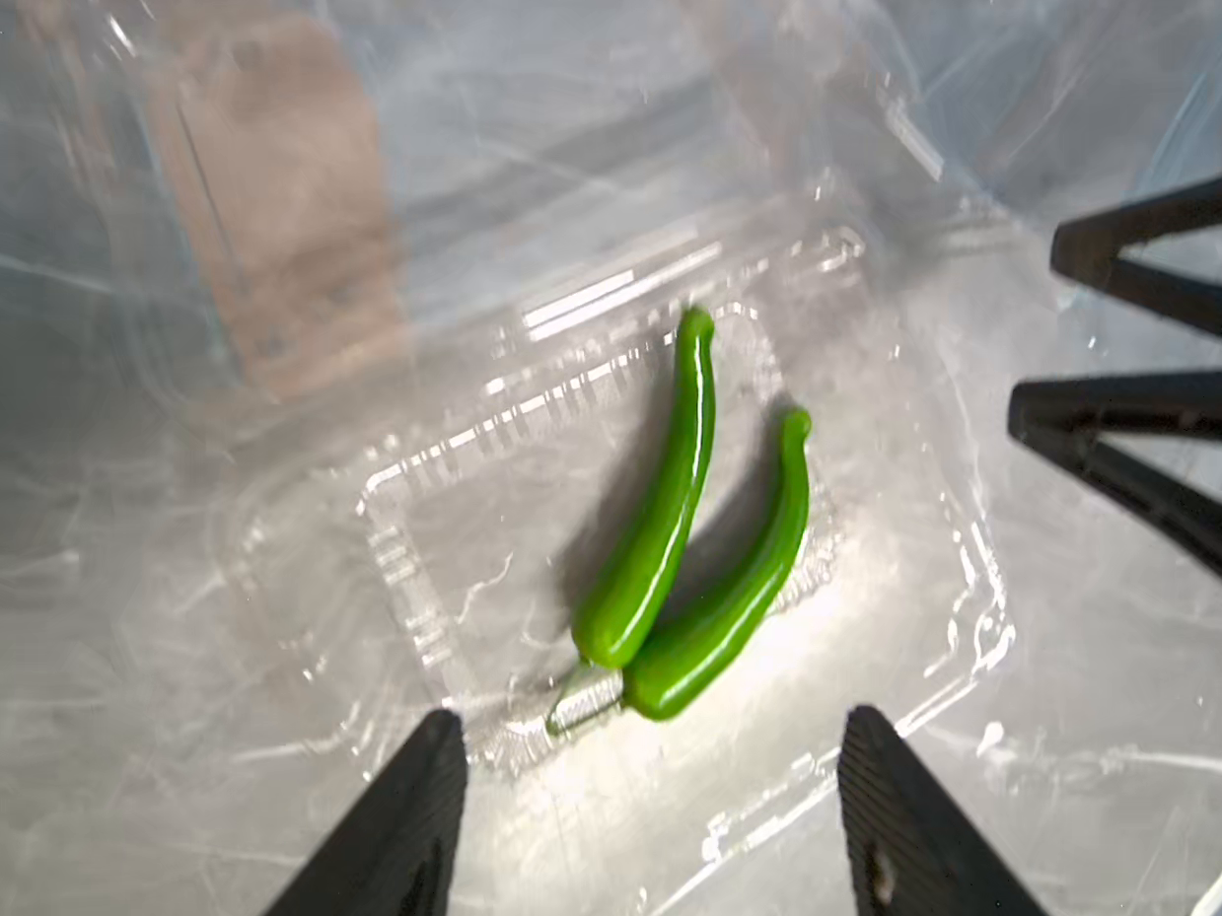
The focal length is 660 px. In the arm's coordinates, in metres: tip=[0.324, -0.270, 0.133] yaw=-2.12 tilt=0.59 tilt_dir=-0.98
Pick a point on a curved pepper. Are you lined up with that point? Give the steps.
Curved pepper: pixel (615, 615)
Where the gripper would land: (560, 567)
Offset right in the picture: about 0.014 m
Offset up in the picture: about -0.010 m
Picture right, in the arm's axes = (cos(yaw), sin(yaw)) = (cos(-2.12), sin(-2.12)) = (-0.522, -0.853)
Picture up, in the arm's axes = (-sin(yaw), cos(yaw)) = (0.853, -0.522)
Move = offset right * picture right + offset up * picture up = 0.014 * (-0.522, -0.853) + (-0.010) * (0.853, -0.522) = (-0.016, -0.007) m
New position = tip + move = (0.324, -0.270) + (-0.016, -0.007) = (0.308, -0.277) m
Distance to move = sqrt((-0.016)^2 + (-0.007)^2) = 0.017 m
Lined up (within 0.02 m)? 0.017 < 0.02, so yes
